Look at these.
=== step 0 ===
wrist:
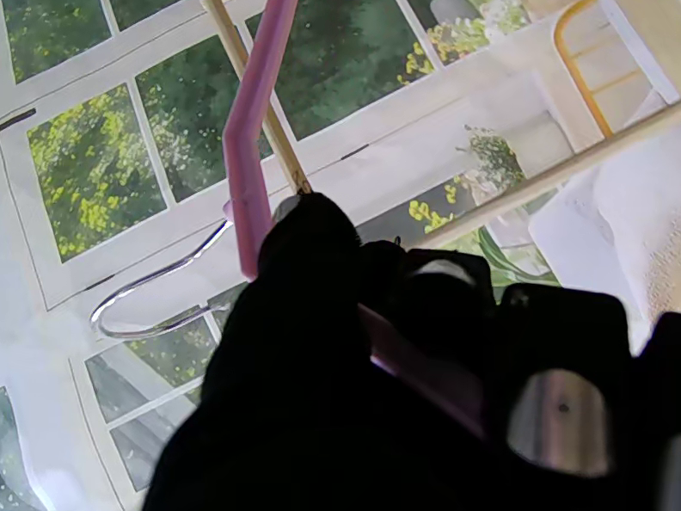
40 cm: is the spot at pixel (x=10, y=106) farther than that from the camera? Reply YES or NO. YES
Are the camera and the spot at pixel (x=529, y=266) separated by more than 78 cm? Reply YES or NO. NO
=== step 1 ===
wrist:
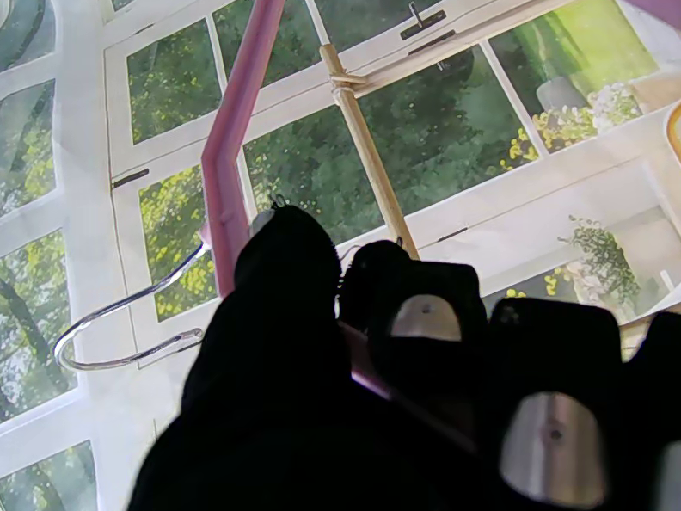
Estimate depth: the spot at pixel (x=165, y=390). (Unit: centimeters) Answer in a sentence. The spot at pixel (x=165, y=390) appears at a camera distance of 64.7 cm.
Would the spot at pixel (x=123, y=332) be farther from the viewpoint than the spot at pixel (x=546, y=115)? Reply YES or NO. YES
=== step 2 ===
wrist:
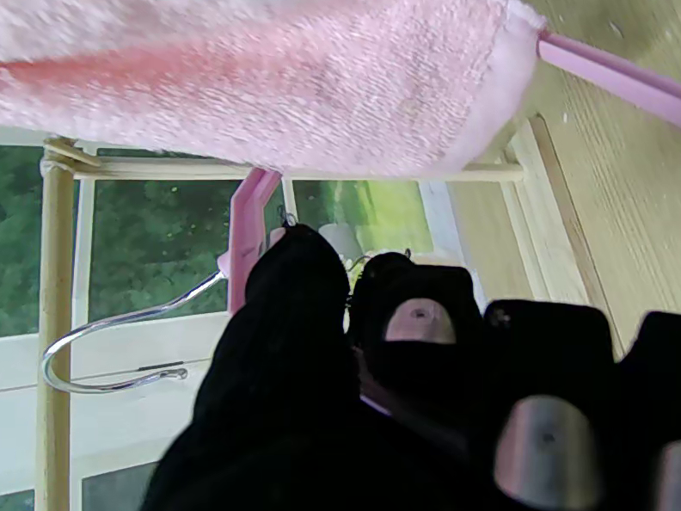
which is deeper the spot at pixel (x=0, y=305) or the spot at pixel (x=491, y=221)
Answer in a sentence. Of the spot at pixel (x=0, y=305) and the spot at pixel (x=491, y=221), the more distant from the viewpoint is the spot at pixel (x=0, y=305).
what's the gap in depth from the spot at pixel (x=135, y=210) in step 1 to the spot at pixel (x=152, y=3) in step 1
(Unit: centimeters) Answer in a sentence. Along the optical axis, the spot at pixel (x=152, y=3) in step 1 lies beyond the spot at pixel (x=135, y=210) in step 1 by 12.3 cm.
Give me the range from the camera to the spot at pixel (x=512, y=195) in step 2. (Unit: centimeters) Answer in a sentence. The spot at pixel (x=512, y=195) in step 2 appears at a camera distance of 38.6 cm.
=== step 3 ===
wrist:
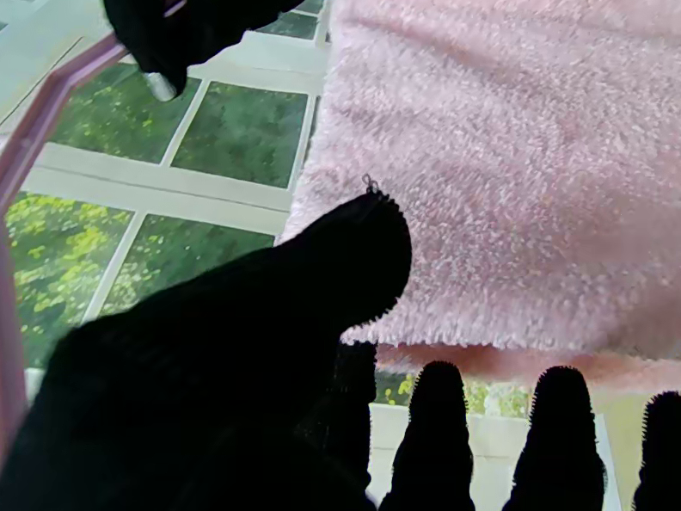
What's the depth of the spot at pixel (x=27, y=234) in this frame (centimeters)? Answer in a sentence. The spot at pixel (x=27, y=234) is at a depth of 62.8 cm.
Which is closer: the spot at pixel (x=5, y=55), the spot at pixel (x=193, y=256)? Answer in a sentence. Of the two, the spot at pixel (x=5, y=55) and the spot at pixel (x=193, y=256), the one nearest the camera is the spot at pixel (x=193, y=256).
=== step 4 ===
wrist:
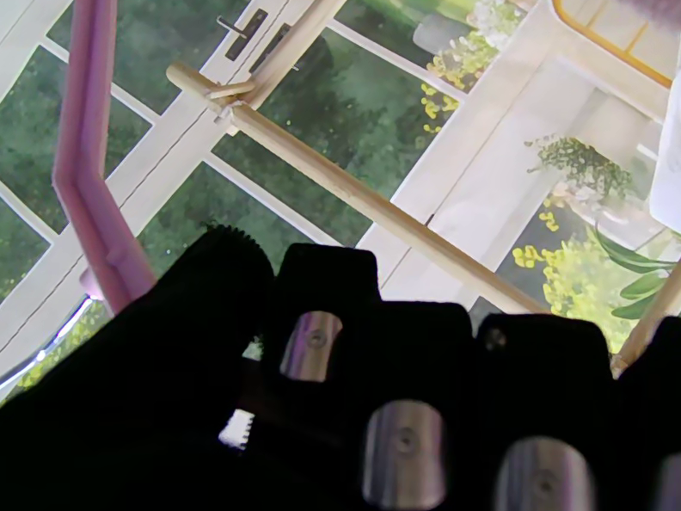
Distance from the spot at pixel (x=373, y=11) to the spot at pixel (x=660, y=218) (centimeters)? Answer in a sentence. The estimated distance from the spot at pixel (x=373, y=11) to the spot at pixel (x=660, y=218) is 39.8 cm.
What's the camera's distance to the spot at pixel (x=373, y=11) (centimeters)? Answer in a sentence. Relative to the camera, the spot at pixel (x=373, y=11) sits at a depth of 54.9 cm.
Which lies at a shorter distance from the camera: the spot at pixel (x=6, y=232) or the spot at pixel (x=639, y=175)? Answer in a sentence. Between the spot at pixel (x=6, y=232) and the spot at pixel (x=639, y=175), the one that comes first in depth is the spot at pixel (x=639, y=175).
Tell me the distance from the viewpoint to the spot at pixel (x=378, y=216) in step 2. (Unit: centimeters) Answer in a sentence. The range from the camera to the spot at pixel (x=378, y=216) in step 2 is 65.0 cm.
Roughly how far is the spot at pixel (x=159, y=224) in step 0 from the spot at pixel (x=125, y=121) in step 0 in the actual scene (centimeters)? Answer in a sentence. Taking depth into account, the spot at pixel (x=159, y=224) in step 0 and the spot at pixel (x=125, y=121) in step 0 are 16.7 cm apart.
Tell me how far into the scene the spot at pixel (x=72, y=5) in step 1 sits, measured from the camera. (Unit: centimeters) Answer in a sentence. The spot at pixel (x=72, y=5) in step 1 has a depth from the camera of 92.6 cm.
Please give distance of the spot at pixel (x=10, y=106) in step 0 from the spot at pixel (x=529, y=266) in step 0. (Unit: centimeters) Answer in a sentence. The Euclidean distance from the spot at pixel (x=10, y=106) in step 0 to the spot at pixel (x=529, y=266) in step 0 measures 78.1 cm.
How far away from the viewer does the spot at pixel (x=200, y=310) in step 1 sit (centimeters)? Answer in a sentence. The camera sees the spot at pixel (x=200, y=310) in step 1 at a depth of 65.9 cm.
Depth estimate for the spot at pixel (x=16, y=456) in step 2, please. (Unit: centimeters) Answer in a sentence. The camera's distance to the spot at pixel (x=16, y=456) in step 2 comes out to 46.3 cm.
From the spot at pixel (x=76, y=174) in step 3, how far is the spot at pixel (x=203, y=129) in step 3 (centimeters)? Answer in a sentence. The real-world distance between the spot at pixel (x=76, y=174) in step 3 and the spot at pixel (x=203, y=129) in step 3 is approximately 19.4 cm.
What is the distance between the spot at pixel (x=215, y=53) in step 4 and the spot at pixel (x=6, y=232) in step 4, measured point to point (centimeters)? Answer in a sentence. From the spot at pixel (x=215, y=53) in step 4 to the spot at pixel (x=6, y=232) in step 4 it is 33.7 cm.
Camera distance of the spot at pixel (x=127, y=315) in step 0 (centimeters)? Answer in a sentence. The camera sees the spot at pixel (x=127, y=315) in step 0 at a depth of 63.8 cm.
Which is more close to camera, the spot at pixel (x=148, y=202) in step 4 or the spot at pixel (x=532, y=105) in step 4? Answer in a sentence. Of the spot at pixel (x=148, y=202) in step 4 and the spot at pixel (x=532, y=105) in step 4, the lower depth value goes to the spot at pixel (x=532, y=105) in step 4.
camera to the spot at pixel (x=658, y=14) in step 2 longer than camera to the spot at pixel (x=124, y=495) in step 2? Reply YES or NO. NO
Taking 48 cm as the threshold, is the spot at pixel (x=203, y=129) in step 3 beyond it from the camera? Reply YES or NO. YES
